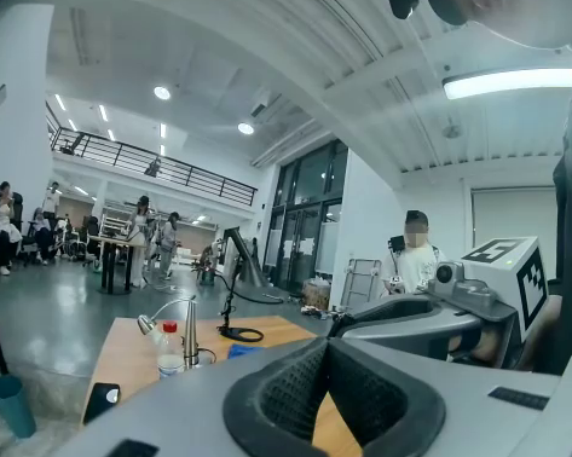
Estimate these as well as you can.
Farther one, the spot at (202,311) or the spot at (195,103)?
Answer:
The spot at (195,103) sits farther back.
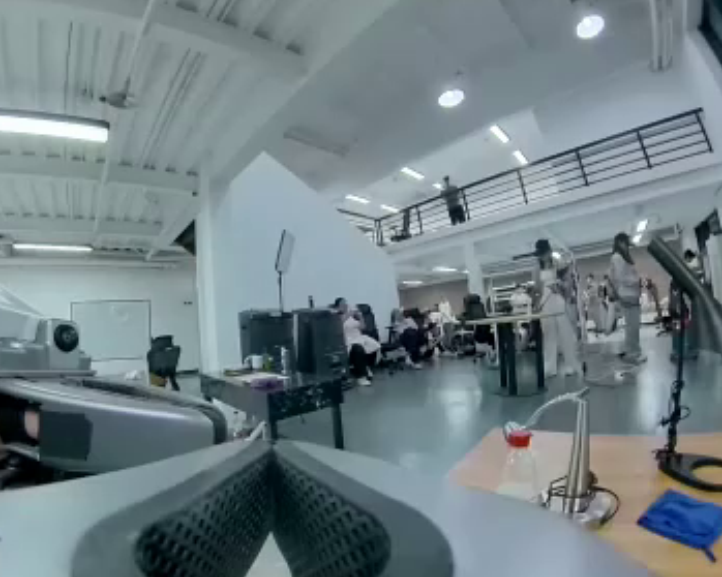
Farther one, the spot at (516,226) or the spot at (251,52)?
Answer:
The spot at (516,226) sits farther back.
